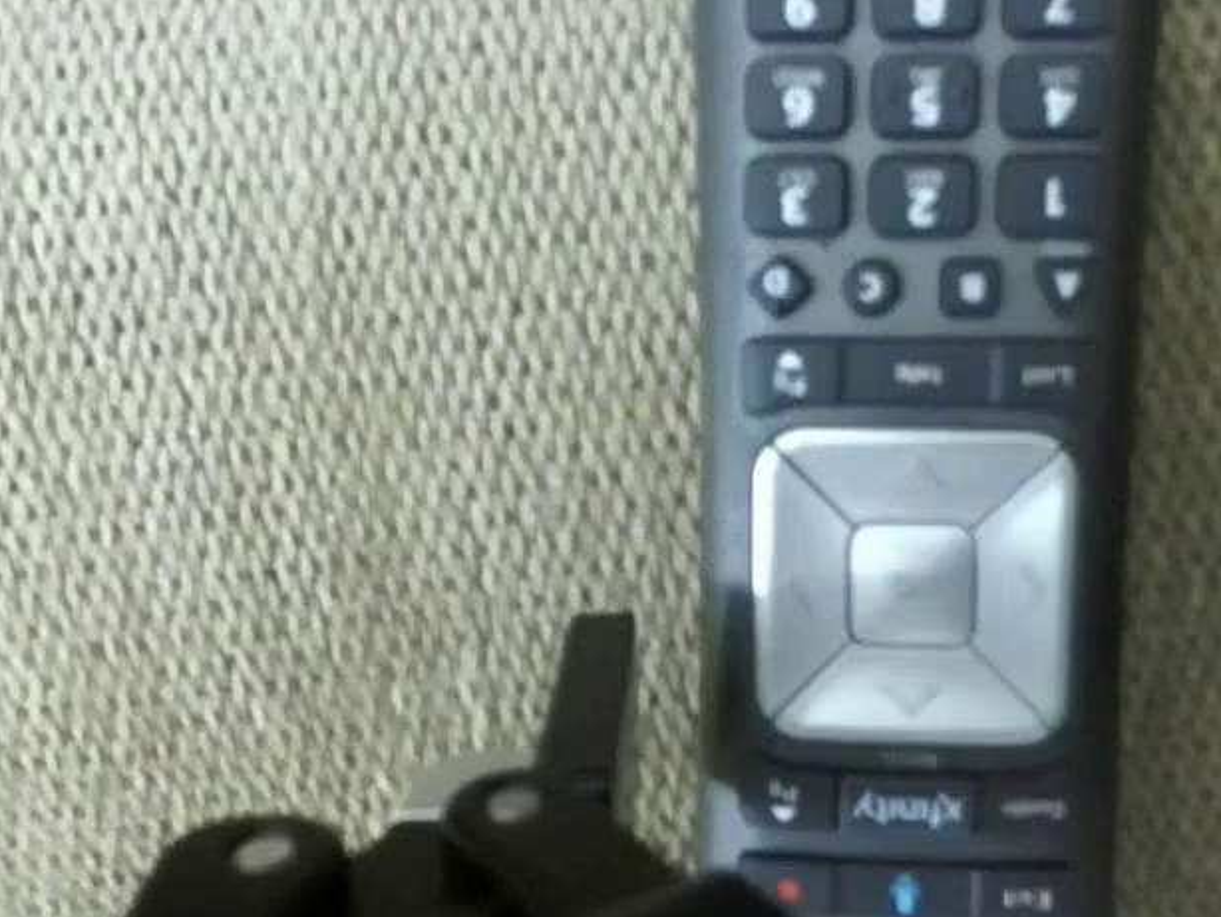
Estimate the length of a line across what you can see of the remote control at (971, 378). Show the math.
True span ≈ 4.5 cm
Edges: (702, 378), (1134, 378)
Span in the image = 1134 - 702 = 432 px
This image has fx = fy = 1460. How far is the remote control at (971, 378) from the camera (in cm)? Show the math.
Depth = focal length * true span / span in the image = 1460 * 4.5 / 432 = 15.2 cm
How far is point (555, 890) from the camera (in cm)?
10.5
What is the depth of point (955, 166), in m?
0.146
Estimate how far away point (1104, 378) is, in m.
0.150
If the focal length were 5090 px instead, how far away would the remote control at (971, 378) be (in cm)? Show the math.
Depth = focal length * true span / span in the image = 5090 * 4.5 / 432 = 53.0 cm
